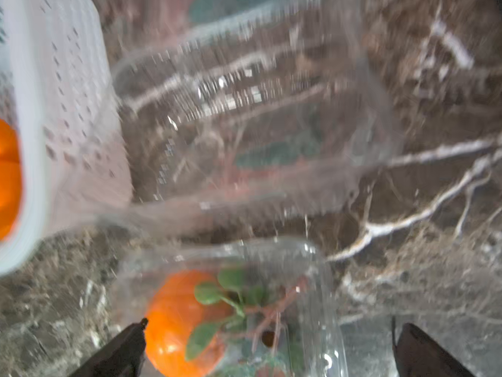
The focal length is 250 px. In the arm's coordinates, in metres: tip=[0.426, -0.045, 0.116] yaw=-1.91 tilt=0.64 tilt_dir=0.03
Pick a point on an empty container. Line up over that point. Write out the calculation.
Empty container: at (251, 118)
Where the gripper would land: (304, 281)
Offset right in the image ≈ -0.042 m
Offset up in the image ≈ 0.122 m
Image right, in the arm's axes = (cos(yaw), sin(yaw)) = (cos(-1.91), sin(-1.91)) = (-0.333, -0.943)
Image up, in the arm's axes = (-sin(yaw), cos(yaw)) = (0.943, -0.333)
Move = offset right * image right + offset up * image up = -0.042 * (-0.333, -0.943) + 0.122 * (0.943, -0.333) = (0.129, -0.001) m
Goal = tip + move = (0.426, -0.045) + (0.129, -0.001) = (0.555, -0.046) m
Distance to move = sqrt(0.129^2 + (-0.001)^2) = 0.129 m
Lined up already (within 0.02 m)? 0.129 >= 0.02, so no
